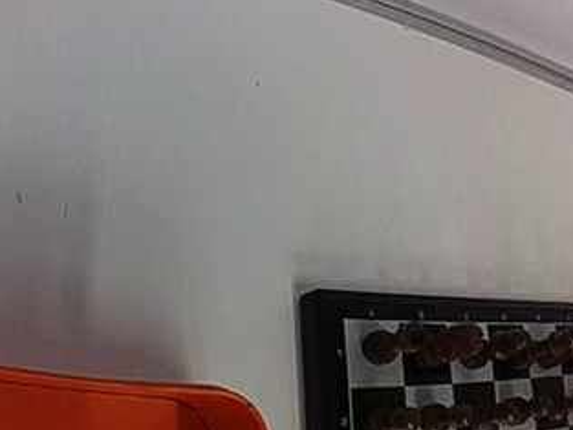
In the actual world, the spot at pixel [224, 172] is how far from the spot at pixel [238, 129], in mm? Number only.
28
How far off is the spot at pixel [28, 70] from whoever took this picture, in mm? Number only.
276
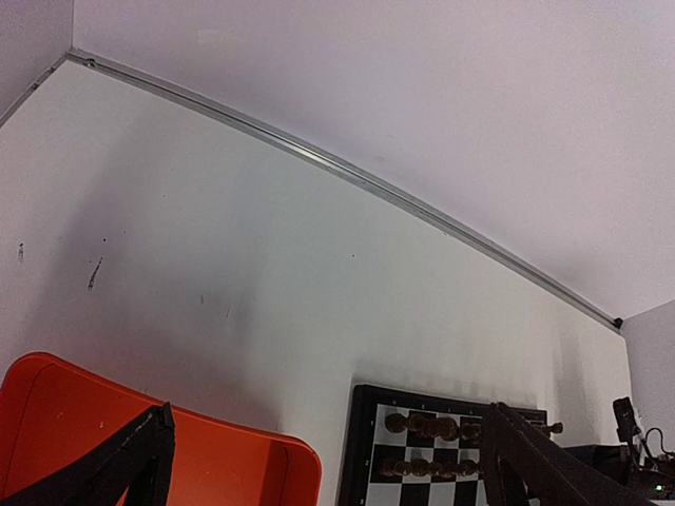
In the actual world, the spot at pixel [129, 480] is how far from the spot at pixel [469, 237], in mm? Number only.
468
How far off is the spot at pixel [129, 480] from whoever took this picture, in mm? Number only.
66
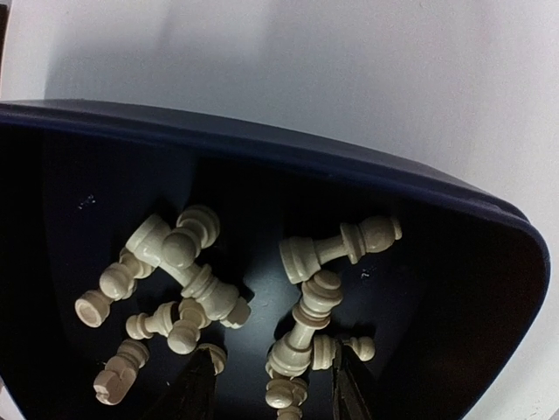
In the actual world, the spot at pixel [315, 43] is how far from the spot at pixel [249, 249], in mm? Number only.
79
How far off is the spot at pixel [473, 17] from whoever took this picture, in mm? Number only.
81
